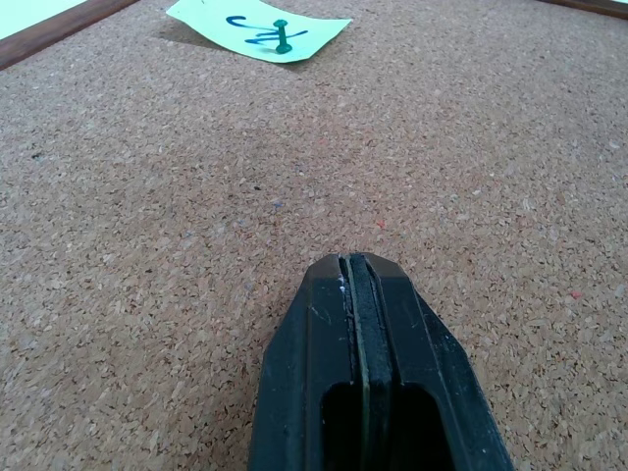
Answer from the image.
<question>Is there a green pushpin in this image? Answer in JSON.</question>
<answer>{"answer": true}</answer>
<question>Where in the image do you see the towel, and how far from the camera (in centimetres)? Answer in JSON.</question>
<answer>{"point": null, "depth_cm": null}</answer>
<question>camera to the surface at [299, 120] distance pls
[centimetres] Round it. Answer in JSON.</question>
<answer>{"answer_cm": 15}</answer>
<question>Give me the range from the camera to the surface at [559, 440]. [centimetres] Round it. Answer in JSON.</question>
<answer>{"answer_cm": 8}</answer>
